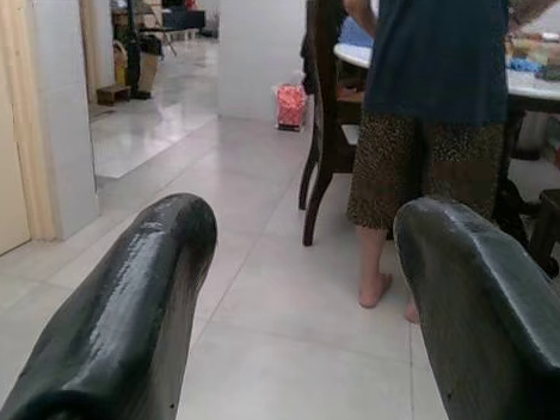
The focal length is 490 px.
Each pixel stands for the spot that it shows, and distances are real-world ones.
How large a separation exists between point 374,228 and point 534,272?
1.27 m

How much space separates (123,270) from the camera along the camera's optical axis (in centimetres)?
6.8

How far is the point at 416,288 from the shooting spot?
0.10 metres

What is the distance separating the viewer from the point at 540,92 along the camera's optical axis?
1.22 metres

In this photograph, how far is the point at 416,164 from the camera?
1247 mm

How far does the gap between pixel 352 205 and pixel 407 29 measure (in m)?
0.48

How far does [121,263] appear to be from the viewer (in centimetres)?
7.0

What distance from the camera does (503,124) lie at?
113.6 cm

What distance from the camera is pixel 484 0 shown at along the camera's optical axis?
1.01 meters

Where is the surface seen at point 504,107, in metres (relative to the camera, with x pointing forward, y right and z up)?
(1.114, 0.520, 0.238)

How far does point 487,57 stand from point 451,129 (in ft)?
0.58

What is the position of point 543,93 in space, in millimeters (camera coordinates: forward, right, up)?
(1211, 665, 294)

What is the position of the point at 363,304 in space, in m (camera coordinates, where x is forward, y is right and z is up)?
(1.436, 0.244, -0.275)

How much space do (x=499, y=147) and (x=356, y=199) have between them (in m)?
0.38

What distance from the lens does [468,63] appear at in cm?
106.0

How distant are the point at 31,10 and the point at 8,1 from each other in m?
0.06

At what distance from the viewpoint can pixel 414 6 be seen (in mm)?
1060

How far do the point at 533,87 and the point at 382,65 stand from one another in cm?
42.4
